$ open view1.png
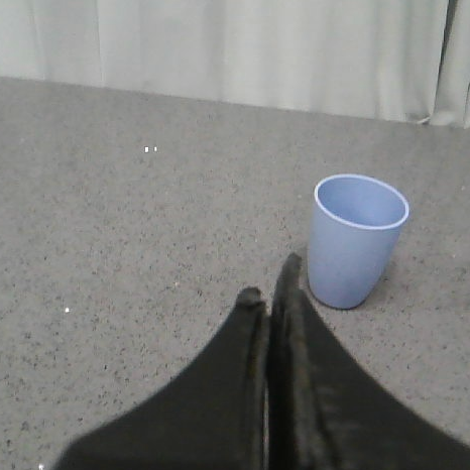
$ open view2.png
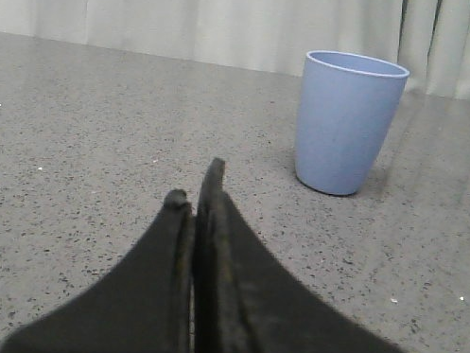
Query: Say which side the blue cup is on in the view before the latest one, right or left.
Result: Right
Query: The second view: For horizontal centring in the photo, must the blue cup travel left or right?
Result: Left
